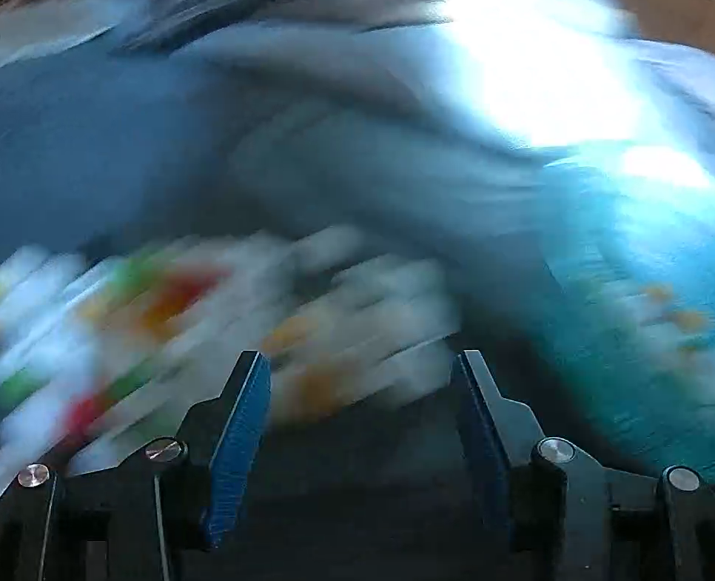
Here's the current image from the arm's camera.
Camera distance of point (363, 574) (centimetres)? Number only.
18.8
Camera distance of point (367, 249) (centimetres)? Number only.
36.8
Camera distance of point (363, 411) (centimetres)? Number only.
25.7
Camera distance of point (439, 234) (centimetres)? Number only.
40.3
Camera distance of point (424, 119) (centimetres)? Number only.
57.7
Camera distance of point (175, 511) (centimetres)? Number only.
6.8
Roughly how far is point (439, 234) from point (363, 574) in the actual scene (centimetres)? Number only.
29.4
